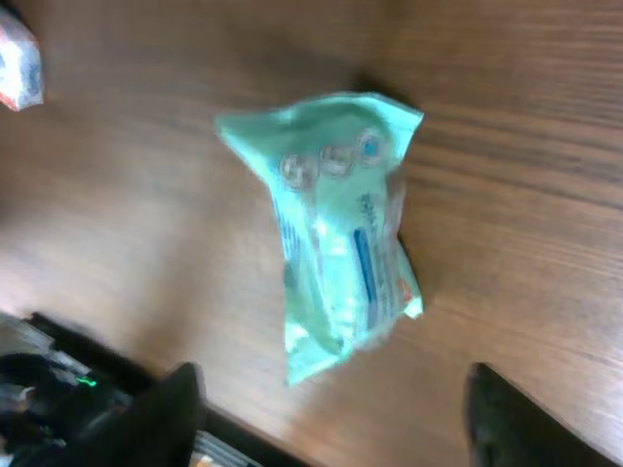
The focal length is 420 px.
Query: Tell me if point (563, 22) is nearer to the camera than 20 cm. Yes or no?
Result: yes
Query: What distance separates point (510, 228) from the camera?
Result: 17.0 cm
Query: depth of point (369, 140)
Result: 16.2 cm
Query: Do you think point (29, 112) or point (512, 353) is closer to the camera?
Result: point (512, 353)
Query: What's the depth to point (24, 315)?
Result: 66.5 cm
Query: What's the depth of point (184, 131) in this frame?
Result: 24.9 cm
